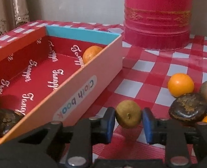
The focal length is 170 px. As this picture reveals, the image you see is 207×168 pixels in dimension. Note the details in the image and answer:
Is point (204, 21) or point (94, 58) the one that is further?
point (204, 21)

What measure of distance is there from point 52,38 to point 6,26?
1.423 feet

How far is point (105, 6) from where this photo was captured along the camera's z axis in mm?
493

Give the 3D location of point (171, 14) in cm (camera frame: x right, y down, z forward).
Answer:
(12.1, -12.6, 28.1)

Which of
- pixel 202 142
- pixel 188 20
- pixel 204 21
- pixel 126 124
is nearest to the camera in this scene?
pixel 202 142

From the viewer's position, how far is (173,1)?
26.7 centimetres

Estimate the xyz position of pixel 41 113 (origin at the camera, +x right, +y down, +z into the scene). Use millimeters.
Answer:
(-52, 25, 138)

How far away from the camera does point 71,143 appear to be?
7.3cm

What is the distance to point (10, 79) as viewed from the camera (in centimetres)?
27.5

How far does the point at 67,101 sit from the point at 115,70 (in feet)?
0.350

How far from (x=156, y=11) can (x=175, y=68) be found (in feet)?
0.362

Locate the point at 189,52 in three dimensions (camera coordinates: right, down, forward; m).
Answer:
(0.167, -0.061, 0.307)

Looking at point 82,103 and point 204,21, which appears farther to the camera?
point 204,21

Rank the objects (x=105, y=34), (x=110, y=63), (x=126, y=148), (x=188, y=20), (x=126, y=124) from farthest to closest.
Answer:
(x=188, y=20) → (x=105, y=34) → (x=110, y=63) → (x=126, y=148) → (x=126, y=124)

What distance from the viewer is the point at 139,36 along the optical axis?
1.061ft

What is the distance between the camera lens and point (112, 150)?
0.162 m

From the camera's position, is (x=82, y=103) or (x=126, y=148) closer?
(x=126, y=148)

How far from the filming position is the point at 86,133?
82 mm

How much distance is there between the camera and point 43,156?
0.201 feet

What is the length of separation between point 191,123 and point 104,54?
12.7 cm

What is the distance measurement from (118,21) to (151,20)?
0.720 ft

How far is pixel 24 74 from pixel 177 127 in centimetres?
27.2

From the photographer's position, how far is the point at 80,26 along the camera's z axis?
47.7 centimetres
